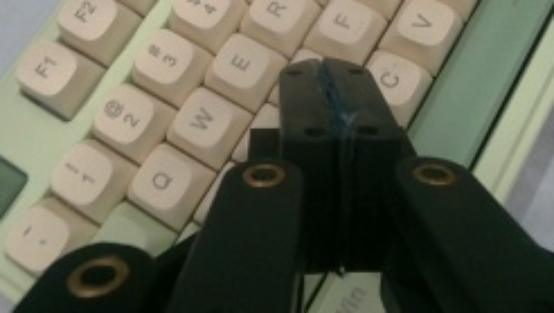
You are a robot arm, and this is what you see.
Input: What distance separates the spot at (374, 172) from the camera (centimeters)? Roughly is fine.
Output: 8
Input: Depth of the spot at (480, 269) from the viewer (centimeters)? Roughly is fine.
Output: 6
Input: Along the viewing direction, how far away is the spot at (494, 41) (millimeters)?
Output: 123
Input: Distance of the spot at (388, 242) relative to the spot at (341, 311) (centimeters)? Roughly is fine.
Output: 3
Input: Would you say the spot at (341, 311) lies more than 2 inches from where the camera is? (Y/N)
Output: Y
